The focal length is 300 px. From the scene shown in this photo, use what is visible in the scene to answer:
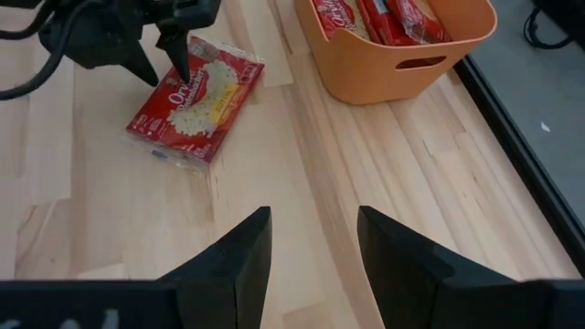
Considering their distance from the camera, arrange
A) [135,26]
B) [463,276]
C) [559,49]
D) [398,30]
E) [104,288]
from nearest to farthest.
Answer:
[104,288] < [463,276] < [135,26] < [398,30] < [559,49]

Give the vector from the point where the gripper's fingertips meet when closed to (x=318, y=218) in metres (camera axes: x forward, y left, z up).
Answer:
(0.218, -0.021, -0.039)

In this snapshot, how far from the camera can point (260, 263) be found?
83mm

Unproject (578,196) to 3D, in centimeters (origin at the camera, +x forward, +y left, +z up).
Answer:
(141.7, -139.1, -14.8)

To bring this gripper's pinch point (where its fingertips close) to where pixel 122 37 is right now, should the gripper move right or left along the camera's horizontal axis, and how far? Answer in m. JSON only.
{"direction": "left", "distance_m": 0.148}

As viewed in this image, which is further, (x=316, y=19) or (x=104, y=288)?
(x=316, y=19)

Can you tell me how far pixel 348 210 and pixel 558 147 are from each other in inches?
70.63

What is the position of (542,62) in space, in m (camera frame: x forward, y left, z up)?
(1.791, -1.543, 0.634)

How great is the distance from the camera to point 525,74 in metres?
1.732

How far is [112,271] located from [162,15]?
249mm

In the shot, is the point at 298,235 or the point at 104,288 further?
the point at 298,235

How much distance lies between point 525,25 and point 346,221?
2374 mm

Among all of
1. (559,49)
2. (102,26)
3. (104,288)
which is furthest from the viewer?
(559,49)

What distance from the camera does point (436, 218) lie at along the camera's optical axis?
0.344 meters

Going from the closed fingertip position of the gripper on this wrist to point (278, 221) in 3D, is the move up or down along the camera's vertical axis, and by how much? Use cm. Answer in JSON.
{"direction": "down", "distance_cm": 4.1}

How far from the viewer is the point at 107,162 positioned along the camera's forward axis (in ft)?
1.058

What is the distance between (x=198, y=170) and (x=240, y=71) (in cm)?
13.8

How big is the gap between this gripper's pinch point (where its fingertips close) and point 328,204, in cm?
23.0

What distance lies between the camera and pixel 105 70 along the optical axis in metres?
0.372

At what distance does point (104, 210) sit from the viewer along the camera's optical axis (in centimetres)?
30.1

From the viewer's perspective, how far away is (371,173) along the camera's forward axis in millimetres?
359

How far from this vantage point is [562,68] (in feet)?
5.859

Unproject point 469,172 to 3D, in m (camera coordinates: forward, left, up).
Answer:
(0.377, -0.230, -0.008)

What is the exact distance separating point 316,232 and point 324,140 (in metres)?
0.116

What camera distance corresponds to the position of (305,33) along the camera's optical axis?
429mm

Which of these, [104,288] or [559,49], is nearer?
[104,288]

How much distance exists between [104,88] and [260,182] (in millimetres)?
228
